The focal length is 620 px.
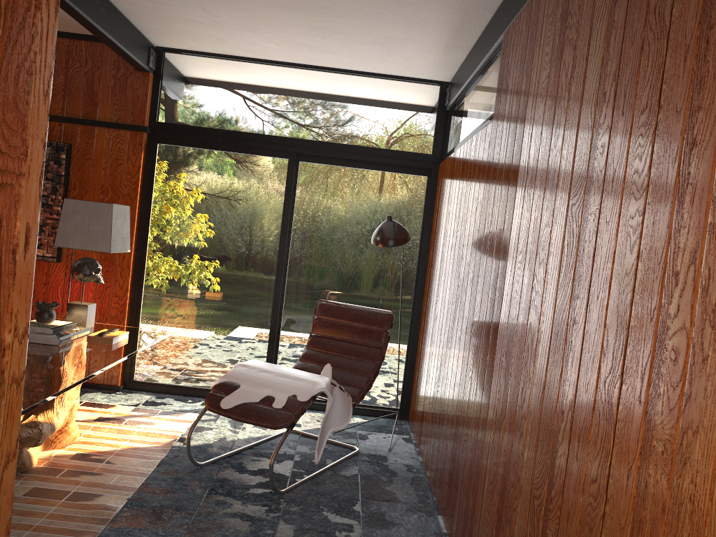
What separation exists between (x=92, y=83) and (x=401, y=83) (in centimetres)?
227

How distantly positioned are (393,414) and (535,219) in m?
2.74

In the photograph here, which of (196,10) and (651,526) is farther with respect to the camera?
(196,10)

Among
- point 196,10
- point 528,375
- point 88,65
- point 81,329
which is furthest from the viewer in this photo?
point 88,65

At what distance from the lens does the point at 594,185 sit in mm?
1620

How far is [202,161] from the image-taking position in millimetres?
4644

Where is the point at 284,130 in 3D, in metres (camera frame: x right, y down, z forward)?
(-0.55, -1.03, 4.64)

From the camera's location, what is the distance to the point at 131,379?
4703 millimetres

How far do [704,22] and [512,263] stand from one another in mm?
1231

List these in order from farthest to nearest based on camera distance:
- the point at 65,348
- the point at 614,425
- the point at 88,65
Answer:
the point at 88,65
the point at 65,348
the point at 614,425

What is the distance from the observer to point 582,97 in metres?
1.79

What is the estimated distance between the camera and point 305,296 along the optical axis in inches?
187

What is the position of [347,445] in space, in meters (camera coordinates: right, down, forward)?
(-0.07, 1.13, 3.95)

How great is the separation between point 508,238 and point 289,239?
2.55 metres

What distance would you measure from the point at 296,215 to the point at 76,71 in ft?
6.23

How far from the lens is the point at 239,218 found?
4.67 m

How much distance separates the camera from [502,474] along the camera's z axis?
214 centimetres

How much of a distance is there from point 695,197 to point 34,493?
2.93 m

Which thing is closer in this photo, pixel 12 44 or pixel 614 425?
pixel 12 44

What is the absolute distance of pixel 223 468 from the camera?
339cm

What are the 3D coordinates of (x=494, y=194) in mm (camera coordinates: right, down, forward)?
(606, -330, 2751)

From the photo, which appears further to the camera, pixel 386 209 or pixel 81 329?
pixel 386 209

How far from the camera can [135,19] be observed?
13.2ft
